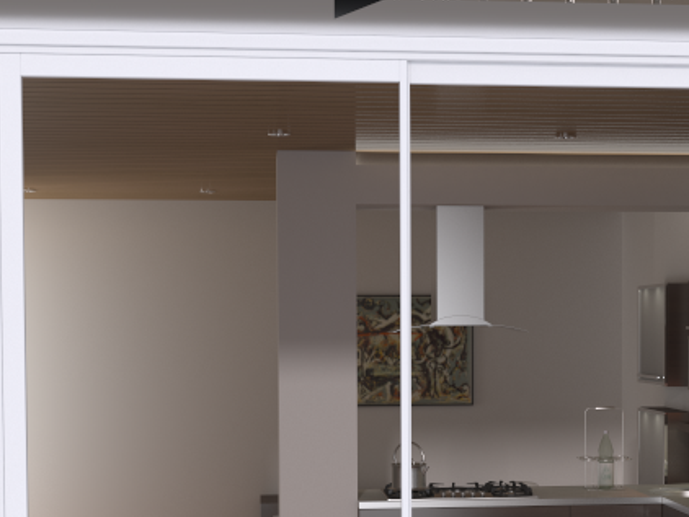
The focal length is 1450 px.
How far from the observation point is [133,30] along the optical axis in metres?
3.99

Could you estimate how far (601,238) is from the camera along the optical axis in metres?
10.5

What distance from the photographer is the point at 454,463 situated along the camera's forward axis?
1039 centimetres

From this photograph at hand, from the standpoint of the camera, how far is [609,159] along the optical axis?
299 inches

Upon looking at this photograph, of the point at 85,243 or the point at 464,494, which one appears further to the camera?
the point at 85,243

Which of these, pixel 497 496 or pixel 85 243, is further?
pixel 85 243

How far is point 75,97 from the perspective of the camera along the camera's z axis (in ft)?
18.9

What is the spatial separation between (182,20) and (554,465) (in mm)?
7054

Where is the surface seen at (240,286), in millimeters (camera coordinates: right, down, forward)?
(-734, 200, 10355)

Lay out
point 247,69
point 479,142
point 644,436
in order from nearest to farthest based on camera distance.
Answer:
1. point 247,69
2. point 479,142
3. point 644,436

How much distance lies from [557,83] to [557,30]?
15cm

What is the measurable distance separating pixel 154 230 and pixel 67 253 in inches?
24.4

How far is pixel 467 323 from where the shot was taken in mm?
7547

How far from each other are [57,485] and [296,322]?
3.53 metres

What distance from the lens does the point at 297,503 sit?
7386 millimetres

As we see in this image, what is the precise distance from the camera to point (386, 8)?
4039 mm

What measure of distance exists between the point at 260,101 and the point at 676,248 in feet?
12.0

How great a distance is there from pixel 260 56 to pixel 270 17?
11 centimetres

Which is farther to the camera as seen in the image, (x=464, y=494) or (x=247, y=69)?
(x=464, y=494)

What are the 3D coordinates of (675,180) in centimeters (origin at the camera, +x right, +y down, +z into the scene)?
(174, -41, 759)

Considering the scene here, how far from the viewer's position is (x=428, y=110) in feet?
19.9

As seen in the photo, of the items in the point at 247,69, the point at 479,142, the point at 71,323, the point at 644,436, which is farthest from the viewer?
the point at 71,323

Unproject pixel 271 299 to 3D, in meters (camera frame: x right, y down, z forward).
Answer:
(-0.52, 0.29, 10.36)
